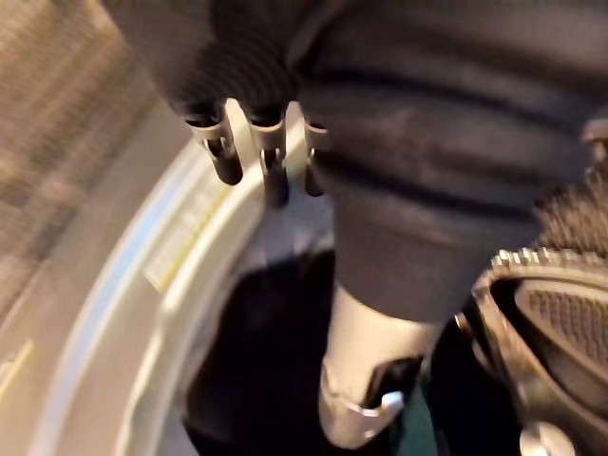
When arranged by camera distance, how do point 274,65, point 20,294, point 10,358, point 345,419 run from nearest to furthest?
point 274,65
point 345,419
point 10,358
point 20,294

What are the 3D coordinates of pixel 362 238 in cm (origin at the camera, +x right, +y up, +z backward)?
(1.1, 0.0, -6.3)

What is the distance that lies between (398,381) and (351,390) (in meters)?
0.02

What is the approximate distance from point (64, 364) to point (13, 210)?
9.58 inches

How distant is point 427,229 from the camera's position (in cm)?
5.3

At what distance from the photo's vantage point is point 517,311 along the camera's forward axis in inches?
4.23

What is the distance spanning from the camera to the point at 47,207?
0.985 feet

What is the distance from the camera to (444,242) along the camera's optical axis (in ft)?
0.17

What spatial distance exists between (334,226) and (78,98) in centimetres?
35.8

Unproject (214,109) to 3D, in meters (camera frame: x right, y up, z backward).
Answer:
(-0.034, 0.045, -0.101)

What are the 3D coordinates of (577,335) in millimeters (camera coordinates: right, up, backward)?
(89, -33, -96)

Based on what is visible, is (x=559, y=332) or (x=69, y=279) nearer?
(x=559, y=332)

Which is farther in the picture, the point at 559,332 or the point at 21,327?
the point at 21,327

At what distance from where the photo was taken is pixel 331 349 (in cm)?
8.4

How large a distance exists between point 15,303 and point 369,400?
27.9cm

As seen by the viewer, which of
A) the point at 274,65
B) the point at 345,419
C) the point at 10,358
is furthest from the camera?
the point at 10,358

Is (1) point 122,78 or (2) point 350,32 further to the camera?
(1) point 122,78

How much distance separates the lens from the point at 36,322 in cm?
18.2

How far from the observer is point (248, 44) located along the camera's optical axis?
60 mm

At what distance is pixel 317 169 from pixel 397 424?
94 mm

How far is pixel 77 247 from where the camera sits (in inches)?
8.03

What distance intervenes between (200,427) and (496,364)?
0.11m

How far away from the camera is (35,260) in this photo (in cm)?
24.2
